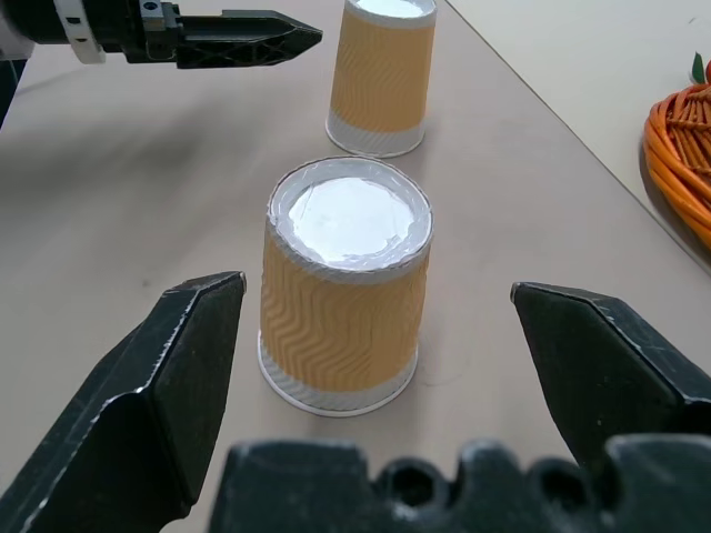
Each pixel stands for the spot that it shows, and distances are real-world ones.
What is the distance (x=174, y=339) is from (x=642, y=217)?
12.14 inches

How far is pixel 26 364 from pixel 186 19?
190 millimetres

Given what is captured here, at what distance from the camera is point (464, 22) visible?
466mm

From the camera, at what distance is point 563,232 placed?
266mm

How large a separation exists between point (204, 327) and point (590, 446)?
2.71 inches

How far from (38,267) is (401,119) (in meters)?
0.221

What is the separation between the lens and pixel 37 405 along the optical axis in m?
0.176

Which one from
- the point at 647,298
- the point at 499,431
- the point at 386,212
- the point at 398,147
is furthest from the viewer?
the point at 398,147

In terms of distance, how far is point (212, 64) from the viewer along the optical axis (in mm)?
255

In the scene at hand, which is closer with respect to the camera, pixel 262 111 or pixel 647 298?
pixel 647 298

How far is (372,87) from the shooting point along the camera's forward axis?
0.259 m

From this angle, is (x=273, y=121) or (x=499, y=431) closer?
(x=499, y=431)

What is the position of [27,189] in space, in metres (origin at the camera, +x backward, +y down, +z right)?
(-0.251, -0.044, -0.185)

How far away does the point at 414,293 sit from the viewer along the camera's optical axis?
0.154m

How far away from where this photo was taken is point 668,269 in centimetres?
25.2

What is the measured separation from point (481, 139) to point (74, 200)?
0.272 m

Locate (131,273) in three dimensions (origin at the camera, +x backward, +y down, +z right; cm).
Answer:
(-22.1, 0.4, -10.9)

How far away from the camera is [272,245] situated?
14.3cm

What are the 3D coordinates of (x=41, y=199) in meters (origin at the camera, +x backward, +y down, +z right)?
(-0.247, -0.038, -0.174)

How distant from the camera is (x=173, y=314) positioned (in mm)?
70

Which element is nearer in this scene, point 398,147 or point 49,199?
point 49,199

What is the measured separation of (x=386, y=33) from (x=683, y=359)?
22.6 centimetres

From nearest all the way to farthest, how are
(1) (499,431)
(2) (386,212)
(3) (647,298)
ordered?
(2) (386,212) < (1) (499,431) < (3) (647,298)
